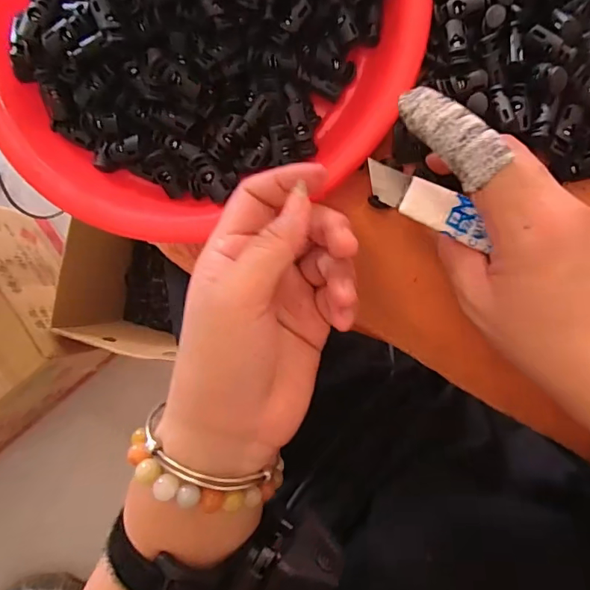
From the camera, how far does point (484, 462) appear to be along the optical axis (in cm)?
34.4

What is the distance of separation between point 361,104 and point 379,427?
0.22 metres

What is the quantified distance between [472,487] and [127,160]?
0.31m

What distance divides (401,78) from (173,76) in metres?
0.12

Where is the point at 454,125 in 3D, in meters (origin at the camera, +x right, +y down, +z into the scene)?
(0.066, -0.070, 0.187)

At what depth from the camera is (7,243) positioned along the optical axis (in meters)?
0.72

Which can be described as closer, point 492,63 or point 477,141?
point 477,141

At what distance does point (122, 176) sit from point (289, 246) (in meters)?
0.14

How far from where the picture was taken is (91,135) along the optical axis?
278 millimetres

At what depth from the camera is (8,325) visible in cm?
64.6

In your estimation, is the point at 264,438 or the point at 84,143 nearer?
the point at 264,438

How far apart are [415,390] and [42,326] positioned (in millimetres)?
522

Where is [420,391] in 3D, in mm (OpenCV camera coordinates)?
(97, 73, 359)

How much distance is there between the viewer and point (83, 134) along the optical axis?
281mm

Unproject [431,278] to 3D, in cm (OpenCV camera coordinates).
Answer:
(7.7, -0.9, 26.0)

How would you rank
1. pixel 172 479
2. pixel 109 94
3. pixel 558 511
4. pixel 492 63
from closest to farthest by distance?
pixel 172 479, pixel 492 63, pixel 109 94, pixel 558 511

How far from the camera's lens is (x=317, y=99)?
267mm

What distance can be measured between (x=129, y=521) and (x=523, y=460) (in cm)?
26.7

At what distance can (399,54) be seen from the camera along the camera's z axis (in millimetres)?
248

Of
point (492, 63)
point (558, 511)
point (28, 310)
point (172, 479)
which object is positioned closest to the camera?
point (172, 479)

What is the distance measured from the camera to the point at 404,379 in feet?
1.18

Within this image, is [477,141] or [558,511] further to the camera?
[558,511]

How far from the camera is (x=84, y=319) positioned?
0.70m
